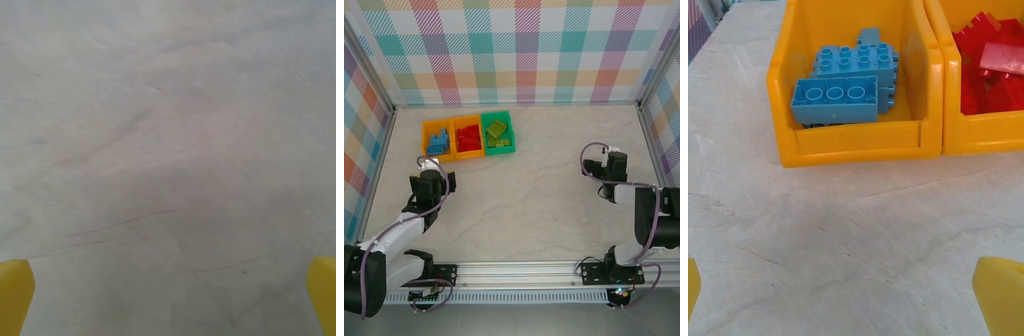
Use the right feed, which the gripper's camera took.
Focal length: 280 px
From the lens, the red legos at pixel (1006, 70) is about 8.2 inches away.
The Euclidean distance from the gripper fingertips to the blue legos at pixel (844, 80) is 6.2 inches.
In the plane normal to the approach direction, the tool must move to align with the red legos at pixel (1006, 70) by 5.2 inches right and 1.9 inches up.
